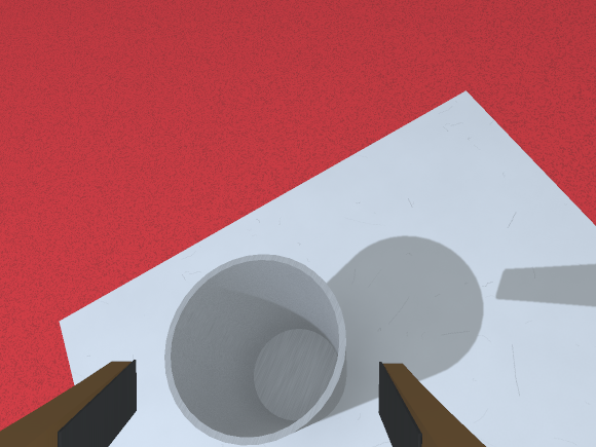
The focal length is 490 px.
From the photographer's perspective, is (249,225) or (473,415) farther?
(249,225)

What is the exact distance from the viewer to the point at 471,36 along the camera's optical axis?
14.71 inches

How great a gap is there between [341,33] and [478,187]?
180 mm

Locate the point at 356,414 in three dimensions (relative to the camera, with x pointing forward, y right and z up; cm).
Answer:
(27.5, 3.3, -10.8)

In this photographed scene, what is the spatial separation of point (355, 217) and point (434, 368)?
0.356 ft

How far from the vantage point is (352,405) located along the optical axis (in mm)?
278

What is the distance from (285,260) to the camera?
0.230 m

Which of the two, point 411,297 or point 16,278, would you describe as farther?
point 16,278

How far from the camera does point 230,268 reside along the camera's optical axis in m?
0.237

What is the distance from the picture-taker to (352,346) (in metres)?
0.292

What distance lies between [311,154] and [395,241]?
9.3 centimetres

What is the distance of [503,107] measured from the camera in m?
0.340

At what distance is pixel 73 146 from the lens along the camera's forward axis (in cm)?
42.2

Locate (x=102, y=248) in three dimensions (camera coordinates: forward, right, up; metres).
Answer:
(0.368, -0.147, -0.019)

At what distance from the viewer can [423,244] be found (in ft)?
1.017

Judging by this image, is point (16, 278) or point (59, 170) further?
point (59, 170)

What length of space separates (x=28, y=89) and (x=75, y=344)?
270 mm
